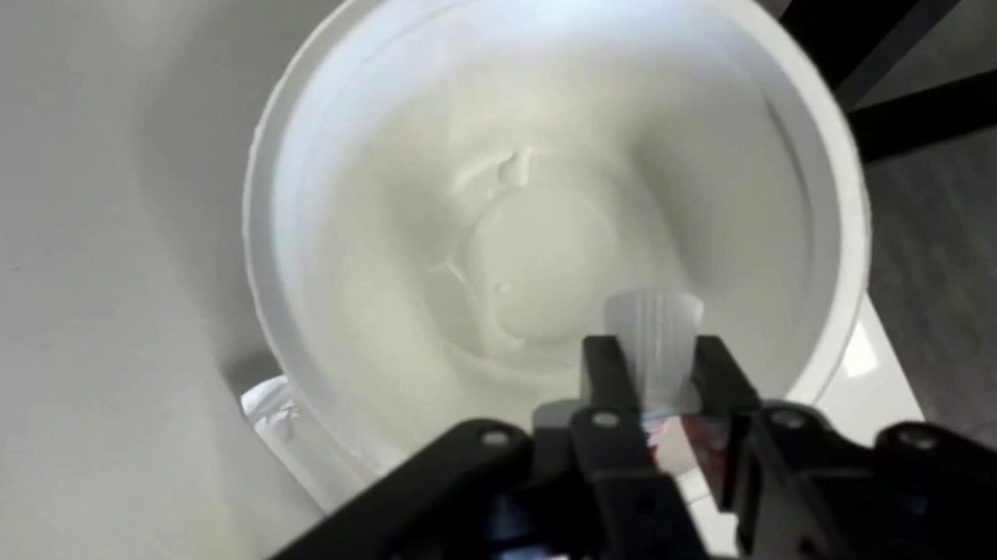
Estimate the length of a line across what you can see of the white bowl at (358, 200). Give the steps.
Actual span ≈ 15.9 cm
Opposite edges: (245, 256), (848, 126)
Span in pixels = √((848 - 245)² + (256 - 126)²) = 617 px
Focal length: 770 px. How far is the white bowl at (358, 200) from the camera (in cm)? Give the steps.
Depth = focal length · actual span / span in pixels = 770 · 15.9 / 617 = 19.8 cm
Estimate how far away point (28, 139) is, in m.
0.242
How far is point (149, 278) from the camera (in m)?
0.234
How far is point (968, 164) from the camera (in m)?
1.208
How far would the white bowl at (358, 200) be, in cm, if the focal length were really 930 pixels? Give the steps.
Depth = focal length · actual span / span in pixels = 930 · 15.9 / 617 = 24.0 cm
